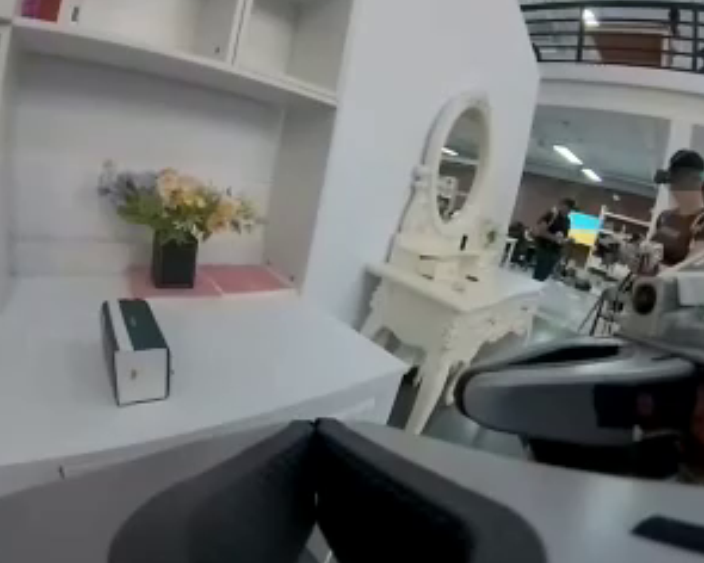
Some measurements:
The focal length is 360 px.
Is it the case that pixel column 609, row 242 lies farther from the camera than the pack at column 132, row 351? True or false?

true

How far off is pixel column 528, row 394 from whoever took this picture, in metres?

I'd say 0.140 metres.

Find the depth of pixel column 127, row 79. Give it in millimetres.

Roughly 674 millimetres from the viewpoint.

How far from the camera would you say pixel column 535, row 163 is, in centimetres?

473.6 centimetres or so.

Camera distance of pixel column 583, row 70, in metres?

3.312 metres.

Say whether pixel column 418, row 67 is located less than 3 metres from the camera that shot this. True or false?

true

